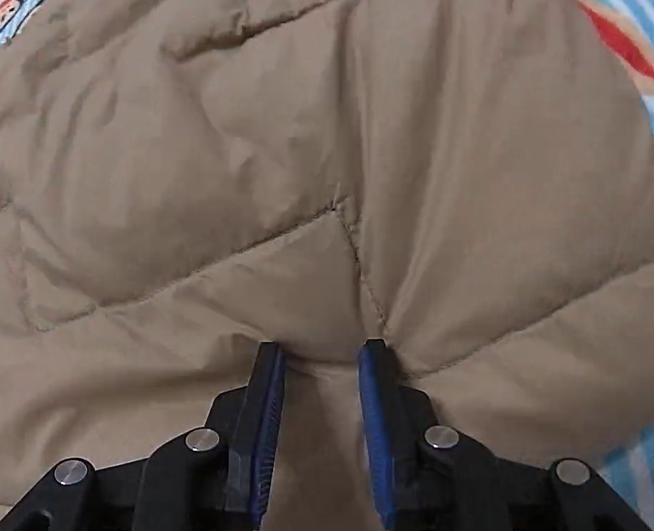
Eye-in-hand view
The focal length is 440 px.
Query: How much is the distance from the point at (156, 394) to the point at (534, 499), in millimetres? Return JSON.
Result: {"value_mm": 103}
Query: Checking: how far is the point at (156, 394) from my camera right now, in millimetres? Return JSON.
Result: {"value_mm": 118}
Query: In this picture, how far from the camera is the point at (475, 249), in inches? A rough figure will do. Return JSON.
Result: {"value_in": 4}
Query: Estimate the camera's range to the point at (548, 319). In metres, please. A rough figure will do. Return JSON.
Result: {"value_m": 0.09}
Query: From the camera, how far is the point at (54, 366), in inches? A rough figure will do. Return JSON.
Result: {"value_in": 5}
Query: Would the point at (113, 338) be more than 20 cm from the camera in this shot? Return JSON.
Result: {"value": false}
